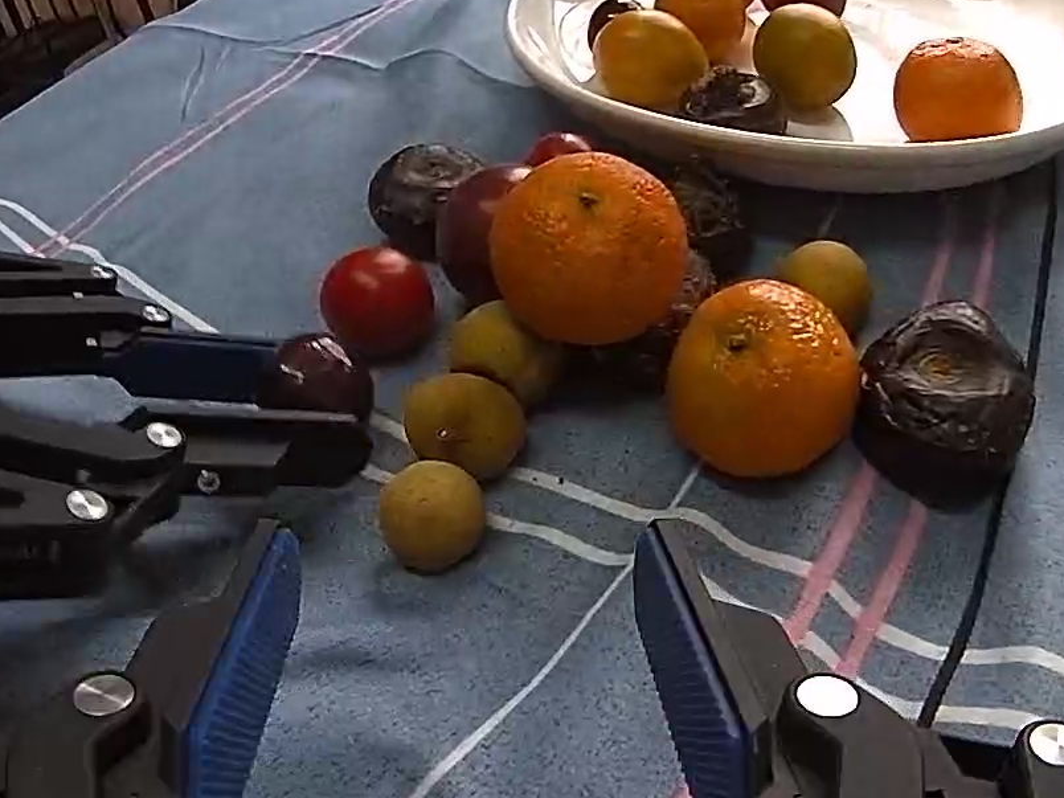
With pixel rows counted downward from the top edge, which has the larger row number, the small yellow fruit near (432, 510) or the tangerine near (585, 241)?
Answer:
the small yellow fruit
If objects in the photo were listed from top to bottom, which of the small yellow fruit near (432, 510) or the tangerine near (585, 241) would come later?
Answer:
the small yellow fruit
